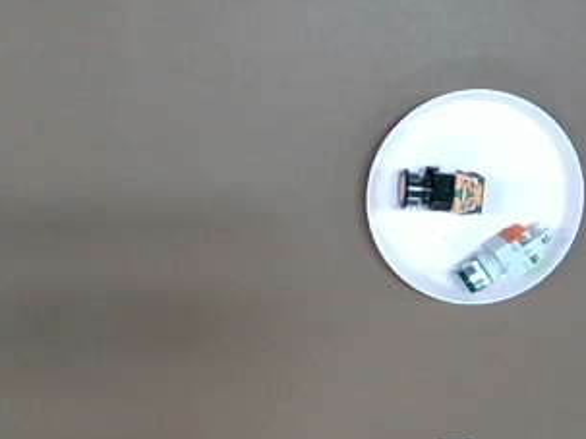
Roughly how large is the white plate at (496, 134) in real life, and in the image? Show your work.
Physical size ≈ 18.5 cm
Edges: (366, 196), (583, 196)
Size in the image = 583 − 366 = 217 px
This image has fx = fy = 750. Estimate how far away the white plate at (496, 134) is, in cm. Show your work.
Depth = focal length × physical size / size in the image = 750 × 18.5 / 217 = 63.9 cm
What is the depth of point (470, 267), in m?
0.637
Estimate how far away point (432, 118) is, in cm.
63.8
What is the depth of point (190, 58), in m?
0.642
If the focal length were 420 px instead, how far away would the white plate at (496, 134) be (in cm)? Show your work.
Depth = focal length × physical size / size in the image = 420 × 18.5 / 217 = 35.8 cm
